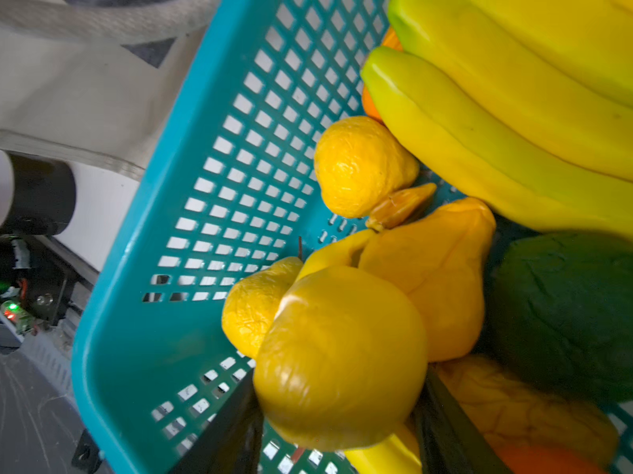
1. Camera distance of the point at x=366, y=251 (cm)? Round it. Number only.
13
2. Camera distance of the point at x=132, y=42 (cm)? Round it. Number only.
12
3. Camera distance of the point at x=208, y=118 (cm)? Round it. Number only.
12
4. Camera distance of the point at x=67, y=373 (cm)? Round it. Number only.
32
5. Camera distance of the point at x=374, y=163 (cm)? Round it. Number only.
14
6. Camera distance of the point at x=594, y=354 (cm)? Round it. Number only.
9
